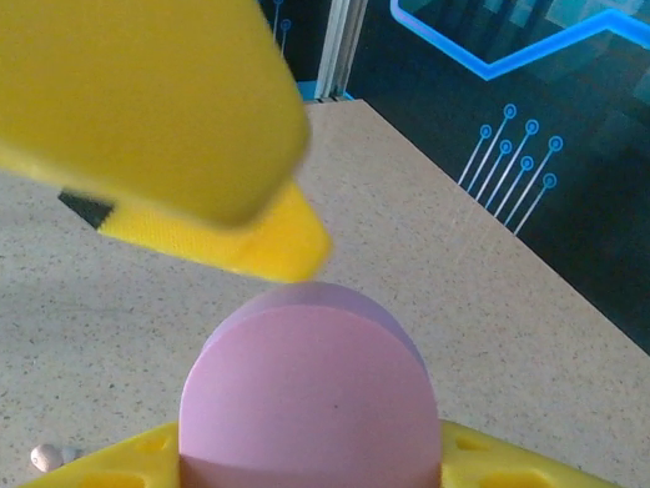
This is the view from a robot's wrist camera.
Which one is more distant from the lens: the spot at pixel [155, 239] or the pink case located at [311, 401]?
The spot at pixel [155, 239].

Given 20 cm, is the spot at pixel [251, 409] nearer the camera than that? Write 1 for yes and 0 for no.
1

Depth comparison between the spot at pixel [620, 174] and the spot at pixel [333, 397]: which is farther?
The spot at pixel [620, 174].

Check whether the distance from the camera to the spot at pixel [4, 318] exceeds 20 cm. Write 1 for yes and 0 for no.
1

Figure out whether the spot at pixel [455, 310] or the spot at pixel [281, 476] is nearer the camera.
The spot at pixel [281, 476].

If you stretched a string from the spot at pixel [281, 476] straight to the pink case located at [311, 401], how long would it be?
1.2 cm.

For the log: distance between the spot at pixel [620, 174] and the spot at pixel [333, 397]?
55.6 cm.

dist the spot at pixel [455, 310] to the spot at pixel [155, 239]?
45.7 cm.

